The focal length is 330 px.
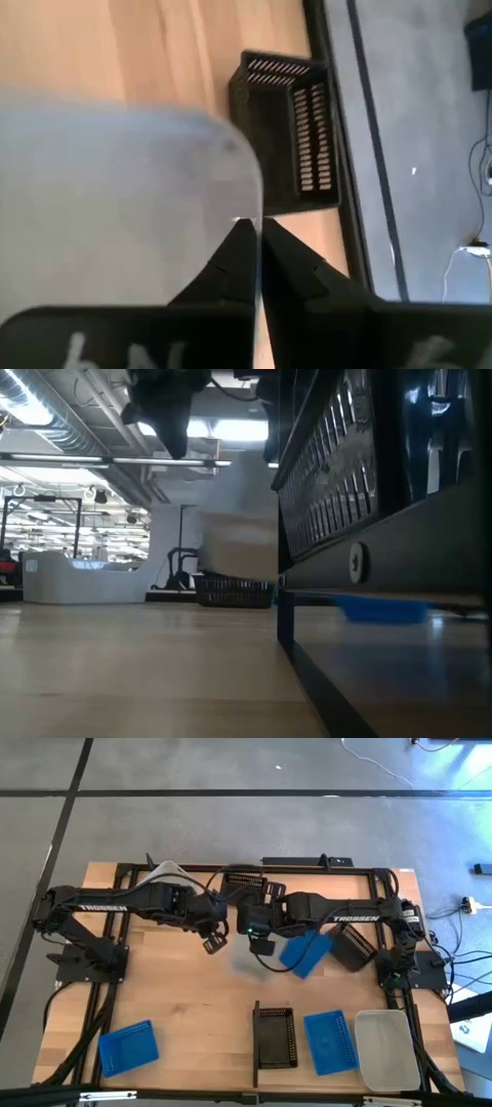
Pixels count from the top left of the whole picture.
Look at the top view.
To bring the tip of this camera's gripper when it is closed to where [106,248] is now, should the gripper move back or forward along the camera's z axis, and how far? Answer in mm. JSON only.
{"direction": "forward", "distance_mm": 148}

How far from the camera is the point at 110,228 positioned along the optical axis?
0.261 m

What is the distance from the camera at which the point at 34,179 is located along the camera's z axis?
0.236m

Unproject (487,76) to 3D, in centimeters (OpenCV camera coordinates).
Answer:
(176.5, -79.6, 258.8)

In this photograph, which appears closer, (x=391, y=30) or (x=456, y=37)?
(x=391, y=30)

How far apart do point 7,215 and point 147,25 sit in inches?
8.12

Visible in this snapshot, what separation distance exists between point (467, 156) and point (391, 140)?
0.881m

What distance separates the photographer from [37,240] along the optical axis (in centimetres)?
23.4

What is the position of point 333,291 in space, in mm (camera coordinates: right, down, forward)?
(17, 21, 65)

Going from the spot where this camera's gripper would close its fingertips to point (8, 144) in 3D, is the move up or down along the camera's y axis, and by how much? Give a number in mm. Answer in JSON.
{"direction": "up", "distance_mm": 48}

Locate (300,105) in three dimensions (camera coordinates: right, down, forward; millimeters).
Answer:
(62, -93, 396)

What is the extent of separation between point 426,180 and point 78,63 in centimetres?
239.9

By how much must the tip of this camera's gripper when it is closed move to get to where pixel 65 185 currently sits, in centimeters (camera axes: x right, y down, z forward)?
(-14.1, -1.7, 13.6)

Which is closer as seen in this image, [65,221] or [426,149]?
[65,221]

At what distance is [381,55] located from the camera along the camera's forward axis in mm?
2073

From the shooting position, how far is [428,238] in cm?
225.5

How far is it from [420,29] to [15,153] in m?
2.686

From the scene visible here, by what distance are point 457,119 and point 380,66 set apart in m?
0.886

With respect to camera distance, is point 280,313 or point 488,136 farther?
point 488,136

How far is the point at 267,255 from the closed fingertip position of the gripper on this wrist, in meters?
0.029

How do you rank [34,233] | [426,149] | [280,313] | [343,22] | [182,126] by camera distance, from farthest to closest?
[426,149] → [343,22] → [182,126] → [34,233] → [280,313]

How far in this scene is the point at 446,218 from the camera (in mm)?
2389

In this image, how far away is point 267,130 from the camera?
0.382m

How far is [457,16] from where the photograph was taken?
102.32 inches

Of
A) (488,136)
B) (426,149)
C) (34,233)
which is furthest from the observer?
(488,136)

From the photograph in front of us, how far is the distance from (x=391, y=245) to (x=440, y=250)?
53.5cm

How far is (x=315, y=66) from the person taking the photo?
0.364 metres
